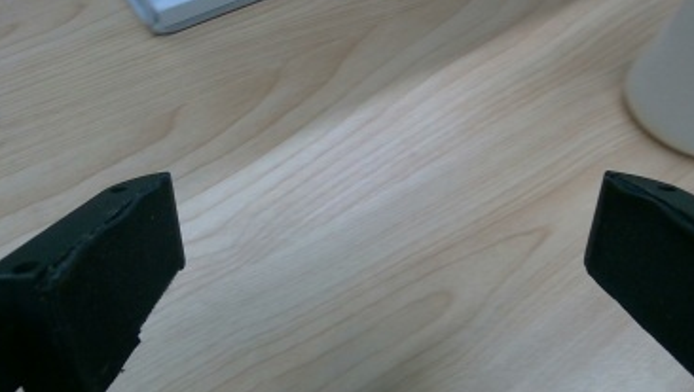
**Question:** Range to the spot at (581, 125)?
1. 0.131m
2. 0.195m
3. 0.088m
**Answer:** 2

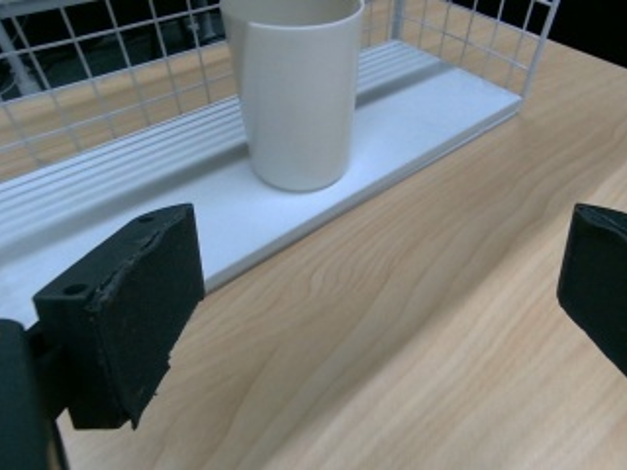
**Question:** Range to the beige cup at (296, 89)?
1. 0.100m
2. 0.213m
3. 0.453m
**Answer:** 2

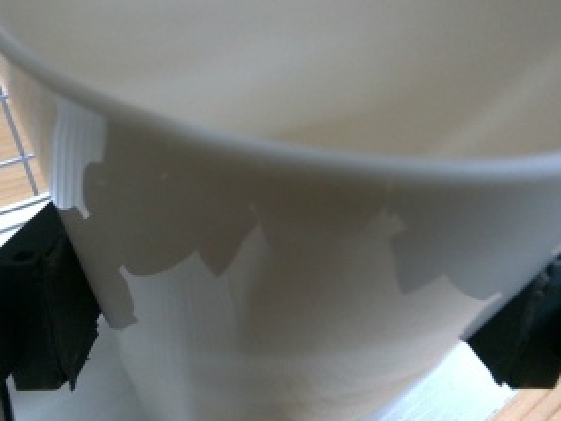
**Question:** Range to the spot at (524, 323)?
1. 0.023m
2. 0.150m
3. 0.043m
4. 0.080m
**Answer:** 4

